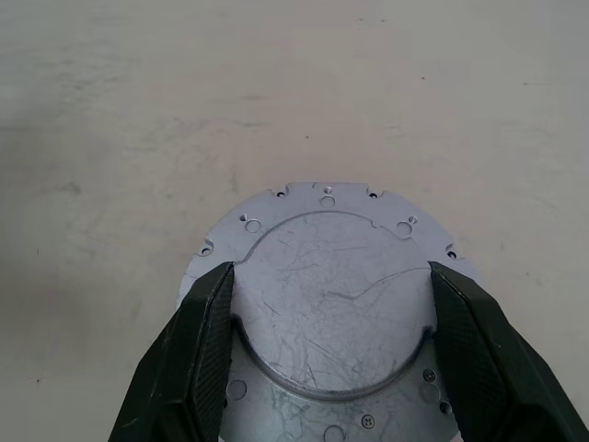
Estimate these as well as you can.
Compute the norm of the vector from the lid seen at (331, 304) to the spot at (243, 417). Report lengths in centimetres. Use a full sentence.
distance from the lid seen at (331, 304) to the spot at (243, 417) is roughly 3.5 centimetres
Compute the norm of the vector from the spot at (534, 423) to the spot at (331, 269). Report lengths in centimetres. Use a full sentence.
distance from the spot at (534, 423) to the spot at (331, 269) is roughly 5.5 centimetres
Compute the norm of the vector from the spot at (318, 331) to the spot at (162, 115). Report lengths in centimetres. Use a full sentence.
distance from the spot at (318, 331) to the spot at (162, 115) is roughly 15.4 centimetres
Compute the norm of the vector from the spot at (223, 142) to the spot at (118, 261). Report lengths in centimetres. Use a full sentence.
distance from the spot at (223, 142) to the spot at (118, 261) is roughly 7.8 centimetres
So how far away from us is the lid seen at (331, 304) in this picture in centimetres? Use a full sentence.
The distance from the camera to the lid seen at (331, 304) comes out to 9.6 centimetres.
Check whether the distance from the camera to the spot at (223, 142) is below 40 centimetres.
Yes
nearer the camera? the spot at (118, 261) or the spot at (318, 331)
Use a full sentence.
The nearer to the camera, of the spot at (118, 261) and the spot at (318, 331), is the spot at (318, 331).
